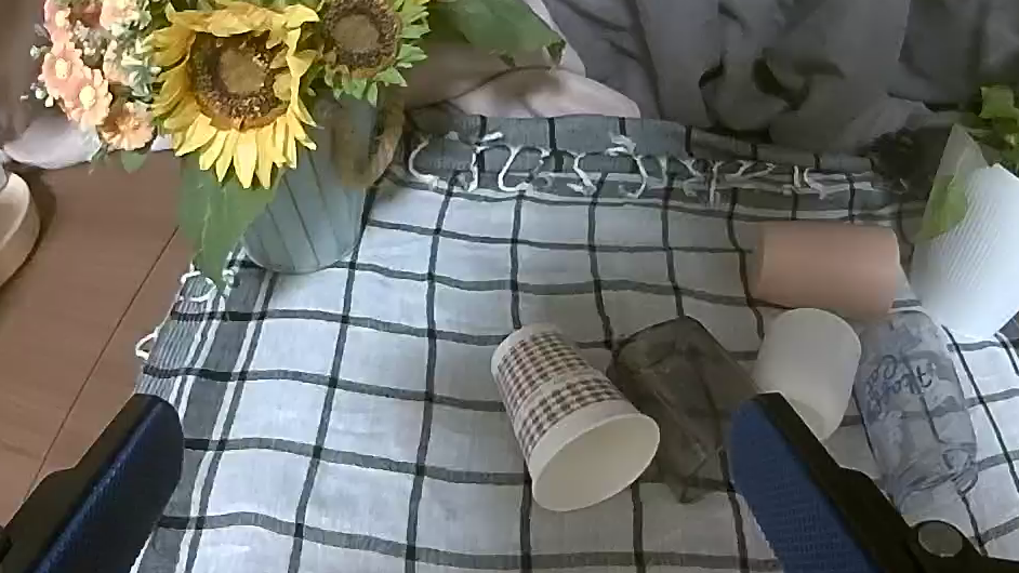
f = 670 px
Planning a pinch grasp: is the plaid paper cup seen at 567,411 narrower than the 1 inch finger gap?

No.

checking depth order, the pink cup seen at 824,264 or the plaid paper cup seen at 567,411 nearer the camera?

plaid paper cup

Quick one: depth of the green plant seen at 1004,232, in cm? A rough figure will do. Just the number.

35

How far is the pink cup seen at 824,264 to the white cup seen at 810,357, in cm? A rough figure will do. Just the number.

10

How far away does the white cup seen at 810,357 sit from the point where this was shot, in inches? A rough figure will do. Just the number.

13

